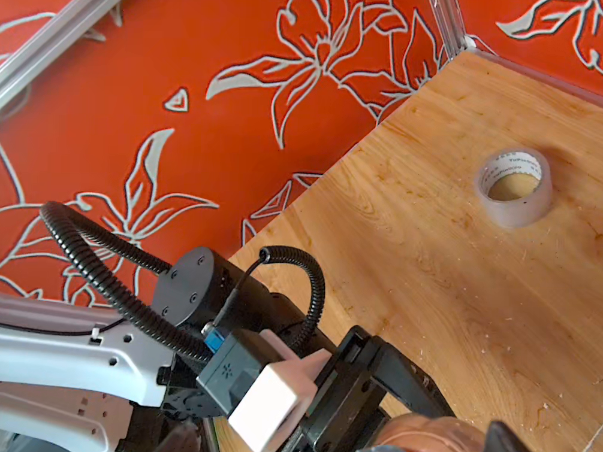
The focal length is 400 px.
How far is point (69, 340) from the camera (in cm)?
30.9
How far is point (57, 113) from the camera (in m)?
0.586
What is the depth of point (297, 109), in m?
0.757
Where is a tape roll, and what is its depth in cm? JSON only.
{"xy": [512, 211], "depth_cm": 51.5}
